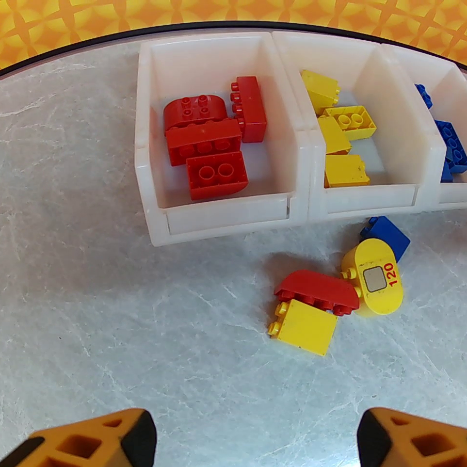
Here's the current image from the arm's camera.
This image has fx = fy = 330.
Q1. Relative to the red lego at (x=249, y=111), where is the yellow square brick at (x=344, y=169) along the camera's left/right, up/down and forward/back axes?
A1. Right 0.081 metres, down 0.056 metres, back 0.006 metres

Q2. Is the Euclidean distance from the gripper fingertips to the yellow lego at (x=305, y=326) at most 0.09 metres?
A2. No

Q3. Straight-line distance from the fingertips of the gripper to the blue brick at (x=380, y=228): at most 0.1 metres?
A3. No

